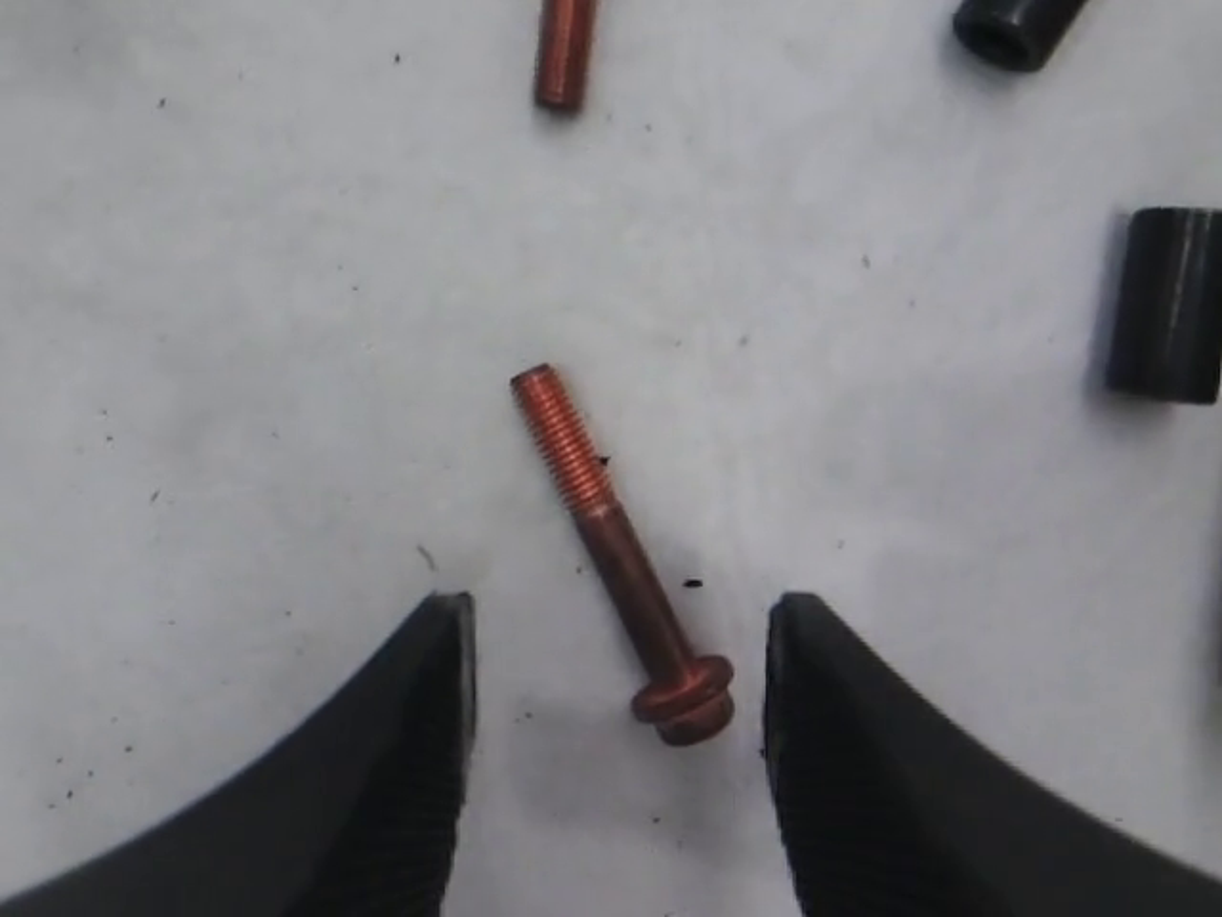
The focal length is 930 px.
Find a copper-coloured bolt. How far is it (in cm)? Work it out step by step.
Location: (615, 554)
Endpoints: (574, 403), (702, 741)
Span in the image = sqrt((702 - 574)^2 + (741 - 403)^2) = 361 px
Physical span ≈ 6.6 cm
Depth = focal length * physical span / span in the image = 930 * 6.6 / 361 = 17.0 cm
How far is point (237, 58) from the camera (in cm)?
16.7
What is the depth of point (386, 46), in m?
0.167
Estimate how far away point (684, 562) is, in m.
0.180
